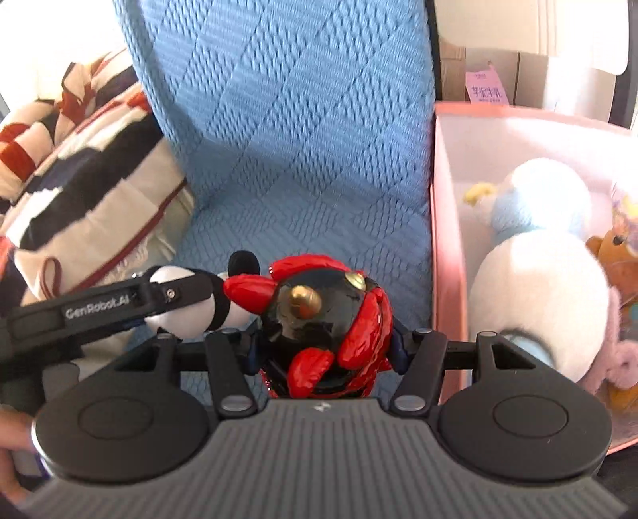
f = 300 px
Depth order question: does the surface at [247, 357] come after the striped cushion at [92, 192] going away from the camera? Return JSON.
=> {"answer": false}
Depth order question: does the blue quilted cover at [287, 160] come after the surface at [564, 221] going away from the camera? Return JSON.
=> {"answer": true}
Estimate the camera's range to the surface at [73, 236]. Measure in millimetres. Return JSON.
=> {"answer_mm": 277}
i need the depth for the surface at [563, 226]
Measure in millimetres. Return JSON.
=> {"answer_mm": 160}
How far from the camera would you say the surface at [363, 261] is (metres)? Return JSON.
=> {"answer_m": 0.312}
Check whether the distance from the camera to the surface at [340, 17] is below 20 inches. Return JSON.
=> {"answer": true}
